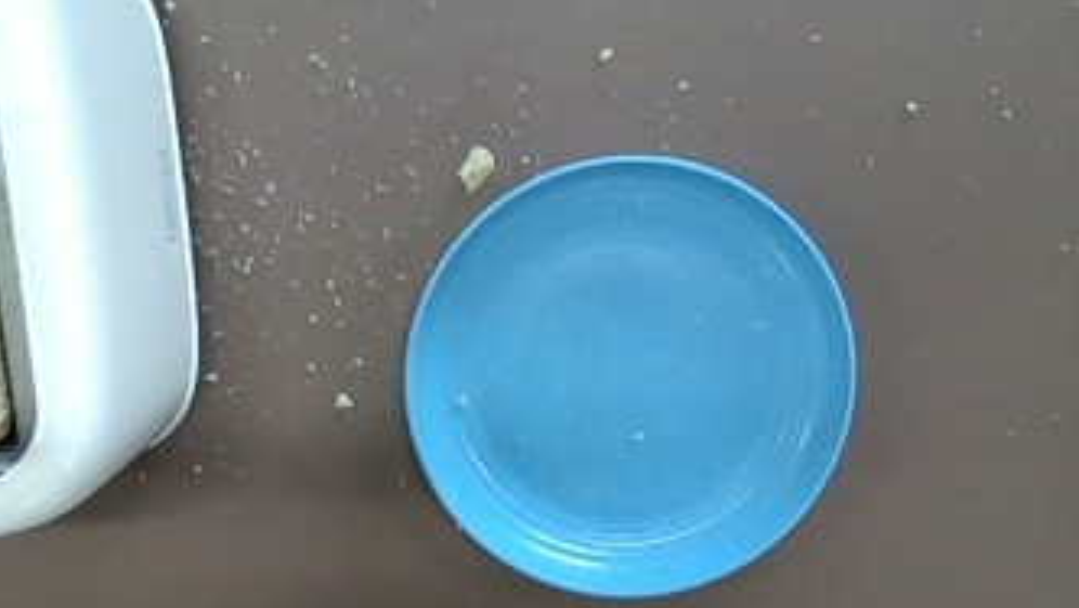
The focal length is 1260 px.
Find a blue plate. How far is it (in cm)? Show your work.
Position in the image: (625, 378)
Opposite edges: (404, 378), (856, 378)
Apparent size = 856 - 404 = 452 px
True size ≈ 19.9 cm
Depth = focal length × true size / apparent size = 1260 × 19.9 / 452 = 55.5 cm
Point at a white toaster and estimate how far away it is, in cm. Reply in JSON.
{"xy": [102, 131], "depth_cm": 44.3}
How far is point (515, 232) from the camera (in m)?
0.55
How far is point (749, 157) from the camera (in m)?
0.56
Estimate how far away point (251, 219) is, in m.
0.57
